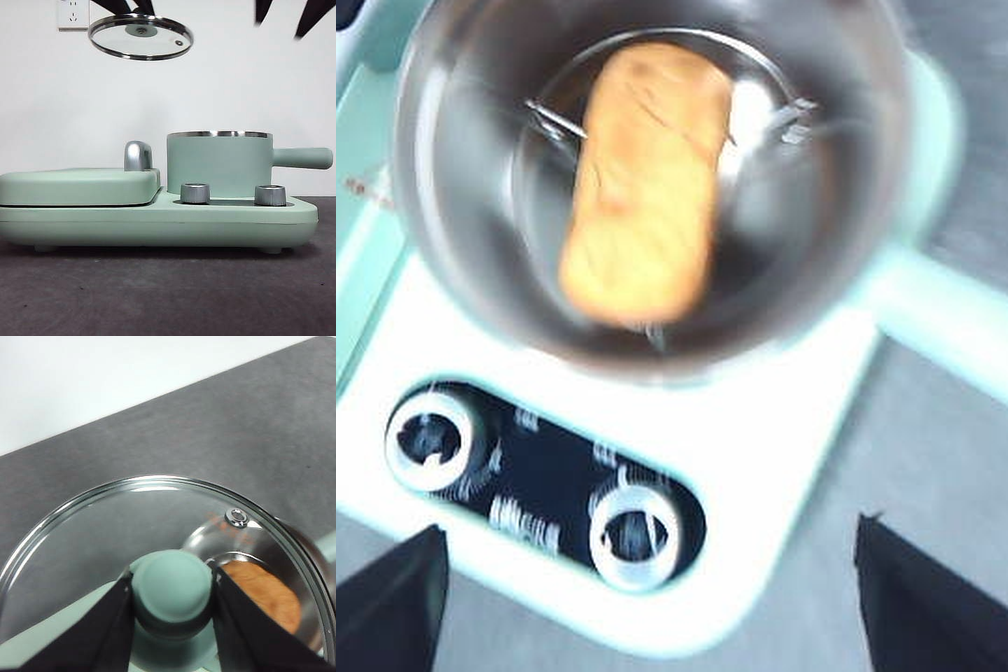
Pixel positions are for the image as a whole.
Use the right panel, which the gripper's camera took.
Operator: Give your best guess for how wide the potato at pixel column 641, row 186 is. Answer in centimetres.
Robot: 4.3
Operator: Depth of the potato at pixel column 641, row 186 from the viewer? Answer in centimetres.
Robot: 25.1
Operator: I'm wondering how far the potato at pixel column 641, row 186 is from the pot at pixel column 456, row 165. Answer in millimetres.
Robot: 61
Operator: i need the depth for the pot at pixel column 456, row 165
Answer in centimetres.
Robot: 26.5
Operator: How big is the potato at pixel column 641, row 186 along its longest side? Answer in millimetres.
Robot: 88
